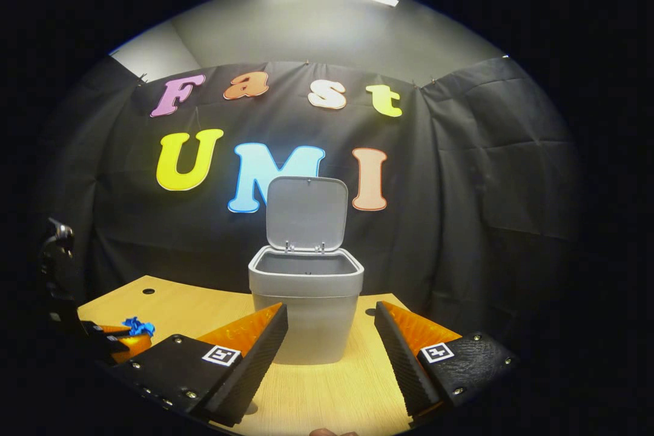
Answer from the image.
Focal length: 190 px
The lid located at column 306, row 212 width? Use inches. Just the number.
7.6
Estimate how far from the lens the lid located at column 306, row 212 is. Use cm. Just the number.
45.0
